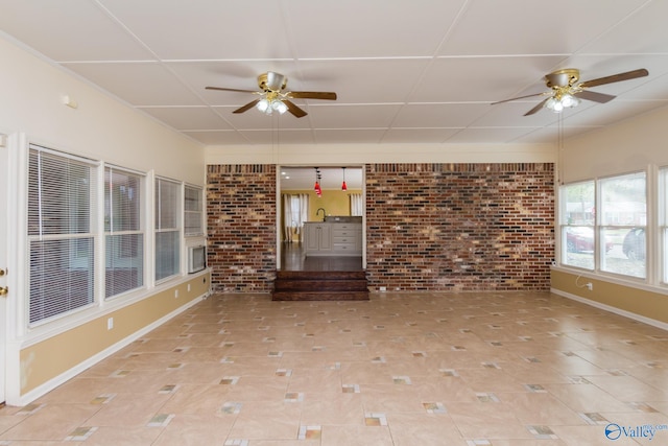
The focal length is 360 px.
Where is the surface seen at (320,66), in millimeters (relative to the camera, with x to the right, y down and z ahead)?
(-115, -1385, 3213)

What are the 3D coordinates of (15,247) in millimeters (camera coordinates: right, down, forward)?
(-2372, 179, 2701)

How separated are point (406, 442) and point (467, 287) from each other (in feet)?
16.1

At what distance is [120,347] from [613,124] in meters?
6.98

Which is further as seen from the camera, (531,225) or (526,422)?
(531,225)

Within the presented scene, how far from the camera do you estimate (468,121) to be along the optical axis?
5.07 m

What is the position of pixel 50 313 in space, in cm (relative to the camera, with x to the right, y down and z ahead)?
(-239, 77, 306)

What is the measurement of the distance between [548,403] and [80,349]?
390 cm

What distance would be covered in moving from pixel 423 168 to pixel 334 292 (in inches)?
109

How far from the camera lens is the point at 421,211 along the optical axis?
6699mm

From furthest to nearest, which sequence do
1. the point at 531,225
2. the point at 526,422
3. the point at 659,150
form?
the point at 531,225
the point at 659,150
the point at 526,422

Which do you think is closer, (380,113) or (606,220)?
(380,113)

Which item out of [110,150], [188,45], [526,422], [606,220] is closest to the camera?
[526,422]

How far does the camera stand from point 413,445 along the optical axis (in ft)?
7.14

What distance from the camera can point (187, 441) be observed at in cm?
222

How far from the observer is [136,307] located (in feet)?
13.7

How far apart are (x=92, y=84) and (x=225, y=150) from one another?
3.14 metres

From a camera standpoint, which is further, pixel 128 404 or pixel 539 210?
pixel 539 210

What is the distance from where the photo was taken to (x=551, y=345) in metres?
3.85

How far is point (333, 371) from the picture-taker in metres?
3.23

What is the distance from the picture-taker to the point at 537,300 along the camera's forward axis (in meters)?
5.95

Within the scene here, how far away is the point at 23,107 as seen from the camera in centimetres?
277

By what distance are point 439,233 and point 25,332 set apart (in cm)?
586
